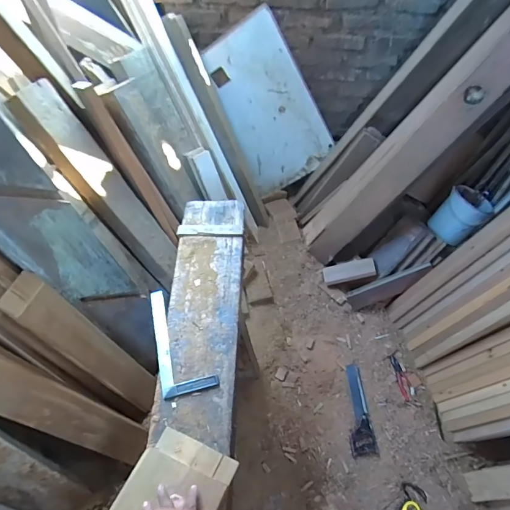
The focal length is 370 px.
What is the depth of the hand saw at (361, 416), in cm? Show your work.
Edges: (351, 364), (366, 457)
Real span across the line of sight ≈ 36.6 cm
Span in pixels = √((366 − 351)² + (457 − 364)²) = 94 px
Depth = focal length × real span ÷ span in pixels = 370 × 36.6 ÷ 94 = 144.1 cm
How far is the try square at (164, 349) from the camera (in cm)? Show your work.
Edges: (160, 289), (187, 395)
Real span across the line of sight ≈ 27.4 cm
Span in pixels = √((187 − 160)² + (395 − 289)²) = 109 px
Depth = focal length × real span ÷ span in pixels = 370 × 27.4 ÷ 109 = 93.0 cm
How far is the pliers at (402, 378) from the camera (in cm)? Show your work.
Edges: (392, 354), (412, 402)
Real span across the line of sight ≈ 21.3 cm
Span in pixels = √((412 − 392)² + (402 − 354)²) = 52 px
Depth = focal length × real span ÷ span in pixels = 370 × 21.3 ÷ 52 = 151.6 cm
